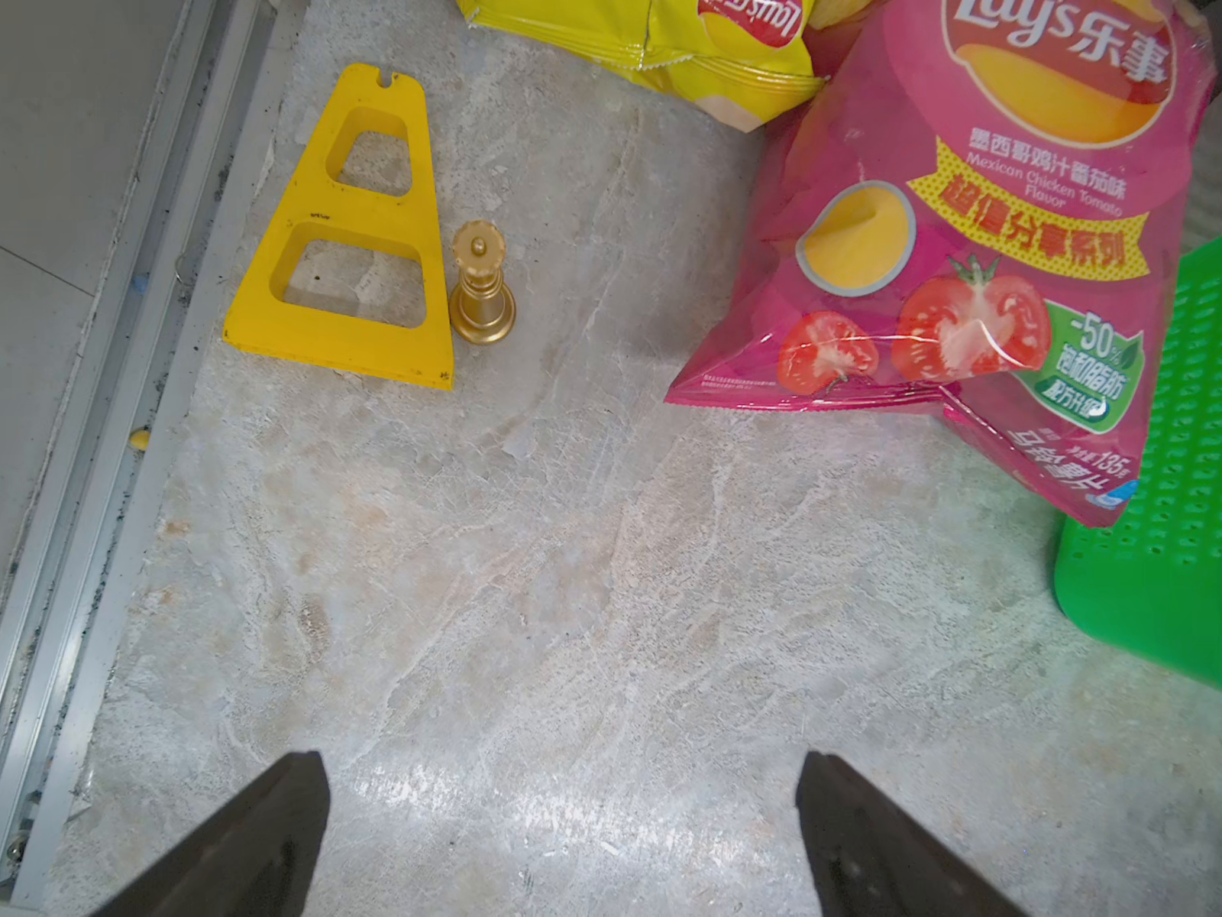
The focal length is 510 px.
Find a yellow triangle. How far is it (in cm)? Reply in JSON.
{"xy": [327, 212], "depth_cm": 22.4}
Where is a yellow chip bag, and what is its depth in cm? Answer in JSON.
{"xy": [745, 59], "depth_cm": 21.0}
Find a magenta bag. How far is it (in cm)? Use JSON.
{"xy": [963, 243], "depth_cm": 18.5}
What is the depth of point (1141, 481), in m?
0.245
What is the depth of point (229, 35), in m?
0.253
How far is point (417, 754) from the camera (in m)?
0.235
